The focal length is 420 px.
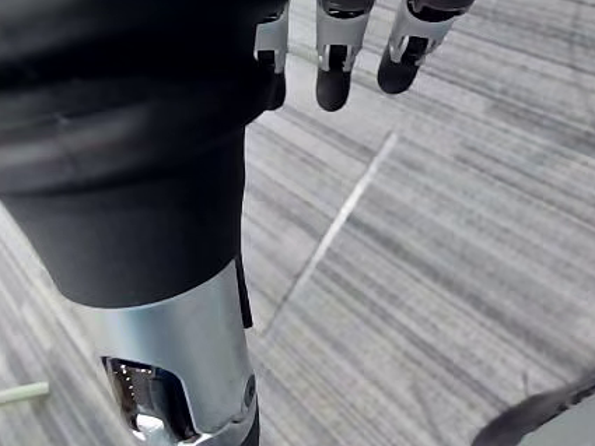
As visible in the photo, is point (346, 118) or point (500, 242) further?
point (346, 118)

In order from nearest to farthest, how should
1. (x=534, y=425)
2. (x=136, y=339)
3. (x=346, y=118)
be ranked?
1. (x=136, y=339)
2. (x=534, y=425)
3. (x=346, y=118)

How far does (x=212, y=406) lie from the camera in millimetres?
74

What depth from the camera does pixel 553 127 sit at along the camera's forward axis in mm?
448

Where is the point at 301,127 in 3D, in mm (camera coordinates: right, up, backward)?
(6, 133, -582)

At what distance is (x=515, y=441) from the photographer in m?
0.428

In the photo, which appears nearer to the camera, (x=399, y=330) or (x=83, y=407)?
(x=399, y=330)

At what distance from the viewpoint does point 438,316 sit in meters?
0.470

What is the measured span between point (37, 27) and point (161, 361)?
49 mm

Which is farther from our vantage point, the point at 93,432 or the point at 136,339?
the point at 93,432

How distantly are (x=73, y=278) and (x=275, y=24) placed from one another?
0.105 m

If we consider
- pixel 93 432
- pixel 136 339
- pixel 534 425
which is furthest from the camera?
pixel 93 432

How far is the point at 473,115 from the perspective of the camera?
48.0cm

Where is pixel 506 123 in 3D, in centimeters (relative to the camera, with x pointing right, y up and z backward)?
(22.1, 10.7, -46.6)

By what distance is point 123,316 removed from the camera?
6.2 cm

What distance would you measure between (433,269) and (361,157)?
15.8 centimetres

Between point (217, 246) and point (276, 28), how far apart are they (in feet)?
0.320

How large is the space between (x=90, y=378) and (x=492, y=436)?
0.591m

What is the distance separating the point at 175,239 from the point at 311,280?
19.32 inches

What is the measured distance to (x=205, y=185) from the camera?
0.193 feet

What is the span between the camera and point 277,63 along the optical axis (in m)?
0.150

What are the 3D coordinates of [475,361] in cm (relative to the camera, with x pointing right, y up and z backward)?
(17.5, -13.6, -44.9)

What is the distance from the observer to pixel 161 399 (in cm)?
7.0
